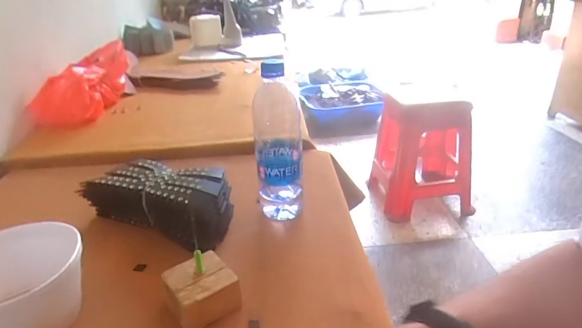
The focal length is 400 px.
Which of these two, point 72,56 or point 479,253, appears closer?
point 72,56

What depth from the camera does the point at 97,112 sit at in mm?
951

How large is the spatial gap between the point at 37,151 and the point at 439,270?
4.578 ft

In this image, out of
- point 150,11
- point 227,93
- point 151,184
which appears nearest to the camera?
point 151,184

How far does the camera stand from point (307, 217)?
23.40 inches

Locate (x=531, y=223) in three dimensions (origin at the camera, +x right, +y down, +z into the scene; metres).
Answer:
(1.083, 0.266, 1.805)

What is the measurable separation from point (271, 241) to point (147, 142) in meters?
0.422

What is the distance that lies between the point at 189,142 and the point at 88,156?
201 mm

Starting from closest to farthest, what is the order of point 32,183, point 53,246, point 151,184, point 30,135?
1. point 53,246
2. point 151,184
3. point 32,183
4. point 30,135

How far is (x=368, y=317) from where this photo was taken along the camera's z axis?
1.367 ft

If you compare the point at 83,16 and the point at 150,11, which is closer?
the point at 83,16

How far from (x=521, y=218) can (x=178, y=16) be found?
2.210 m

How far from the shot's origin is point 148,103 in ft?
3.486

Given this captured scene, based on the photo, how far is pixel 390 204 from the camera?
6.004 feet

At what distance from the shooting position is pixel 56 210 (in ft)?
2.082

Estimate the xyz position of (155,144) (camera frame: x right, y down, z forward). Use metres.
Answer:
(-0.275, -0.039, 0.817)

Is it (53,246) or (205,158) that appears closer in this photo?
(53,246)

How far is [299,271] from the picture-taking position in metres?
0.485

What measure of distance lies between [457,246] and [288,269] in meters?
1.393

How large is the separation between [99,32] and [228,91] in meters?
0.537

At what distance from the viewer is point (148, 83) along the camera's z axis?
1217mm

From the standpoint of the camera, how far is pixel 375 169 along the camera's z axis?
6.865 feet

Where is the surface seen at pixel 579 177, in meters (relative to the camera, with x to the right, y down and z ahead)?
(1.530, 0.073, 2.131)
